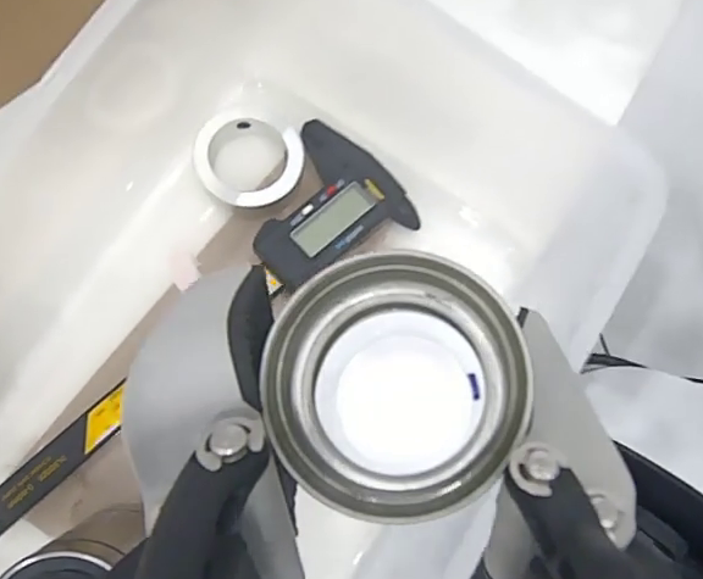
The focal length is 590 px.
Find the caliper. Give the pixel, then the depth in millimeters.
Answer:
(335, 222), 275 millimeters

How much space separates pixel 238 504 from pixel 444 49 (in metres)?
0.187

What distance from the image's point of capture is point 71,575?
0.606ft

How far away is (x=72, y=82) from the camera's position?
20.4cm

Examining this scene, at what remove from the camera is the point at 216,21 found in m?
0.269

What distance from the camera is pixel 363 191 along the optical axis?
279 mm

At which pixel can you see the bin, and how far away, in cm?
[452,35], 21.3 cm

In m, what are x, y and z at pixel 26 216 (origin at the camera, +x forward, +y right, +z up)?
(0.236, -0.124, 0.028)

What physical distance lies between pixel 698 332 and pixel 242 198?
3.550 ft

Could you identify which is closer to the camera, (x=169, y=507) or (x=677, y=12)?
(x=169, y=507)

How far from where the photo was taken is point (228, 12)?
0.271 meters

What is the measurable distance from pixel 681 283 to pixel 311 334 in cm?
117.9

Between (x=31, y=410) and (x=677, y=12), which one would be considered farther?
(x=677, y=12)

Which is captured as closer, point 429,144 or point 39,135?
point 39,135

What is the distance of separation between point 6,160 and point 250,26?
0.444ft

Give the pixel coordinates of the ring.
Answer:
(400, 505)

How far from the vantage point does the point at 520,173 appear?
26.9 cm

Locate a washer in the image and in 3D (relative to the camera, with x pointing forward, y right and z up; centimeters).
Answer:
(244,162), at (29.0, -5.1, 6.0)

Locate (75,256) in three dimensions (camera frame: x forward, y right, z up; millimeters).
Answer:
(278, -125, 15)

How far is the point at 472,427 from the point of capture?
0.101 meters

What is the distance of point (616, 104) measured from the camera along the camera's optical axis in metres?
0.322
